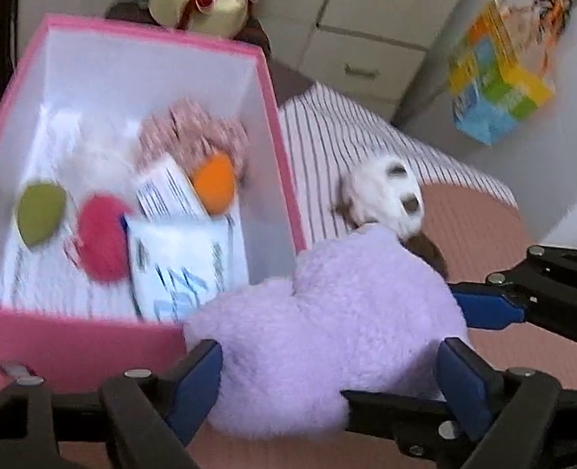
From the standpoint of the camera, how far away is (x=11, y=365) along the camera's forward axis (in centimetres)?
24.3

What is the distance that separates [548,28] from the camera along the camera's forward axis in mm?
813

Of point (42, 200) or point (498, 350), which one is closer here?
point (42, 200)

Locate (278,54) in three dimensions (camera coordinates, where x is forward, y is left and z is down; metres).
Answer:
(1.163, 0.030, -0.441)

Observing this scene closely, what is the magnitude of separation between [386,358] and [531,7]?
0.974 metres

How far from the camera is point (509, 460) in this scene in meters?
0.062

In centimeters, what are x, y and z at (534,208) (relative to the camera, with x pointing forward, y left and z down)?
(88.5, -47.8, -5.1)

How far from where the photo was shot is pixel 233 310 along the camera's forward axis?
16.3 cm

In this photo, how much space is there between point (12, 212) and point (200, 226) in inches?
6.11

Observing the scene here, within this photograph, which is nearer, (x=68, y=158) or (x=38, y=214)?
(x=38, y=214)

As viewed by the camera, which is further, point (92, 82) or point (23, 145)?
point (92, 82)

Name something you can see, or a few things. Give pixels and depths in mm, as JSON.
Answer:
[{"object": "pink box", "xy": [57, 336], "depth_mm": 223}, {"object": "purple plush toy", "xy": [323, 329], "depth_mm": 151}]

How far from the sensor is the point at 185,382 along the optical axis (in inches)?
4.32

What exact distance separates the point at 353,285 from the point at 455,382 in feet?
0.180

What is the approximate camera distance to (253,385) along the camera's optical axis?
0.140 meters

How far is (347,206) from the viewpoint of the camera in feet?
1.534

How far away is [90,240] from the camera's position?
1.087 ft

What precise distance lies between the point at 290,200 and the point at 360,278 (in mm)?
167
